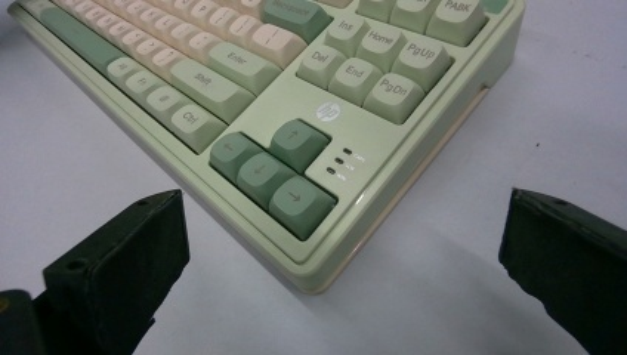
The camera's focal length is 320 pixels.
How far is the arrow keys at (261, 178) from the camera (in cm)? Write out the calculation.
Physical size: about 1.7 cm
Edges: (247, 194), (277, 162)
Apparent size = sqrt((277 - 247)^2 + (194 - 162)^2) = 44 px
Depth = focal length * physical size / apparent size = 320 * 1.7 / 44 = 12.4 cm
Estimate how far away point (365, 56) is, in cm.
13.8
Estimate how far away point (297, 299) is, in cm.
12.2
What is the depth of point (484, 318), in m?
0.107
